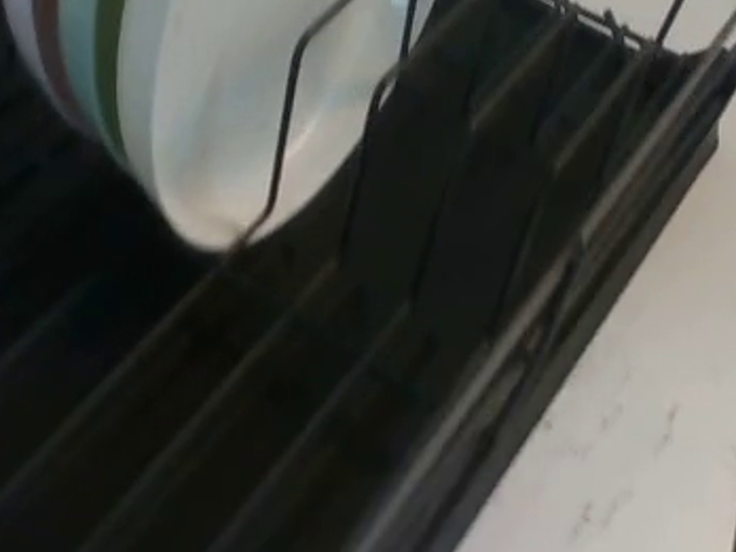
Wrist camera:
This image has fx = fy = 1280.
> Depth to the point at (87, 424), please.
40.3 centimeters
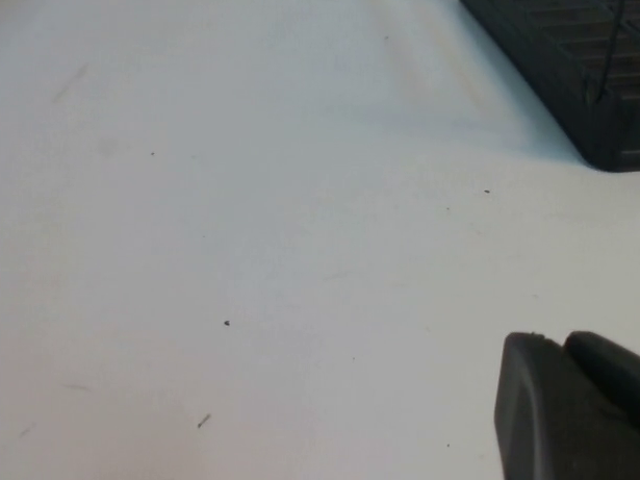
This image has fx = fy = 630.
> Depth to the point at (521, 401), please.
10.2 centimeters
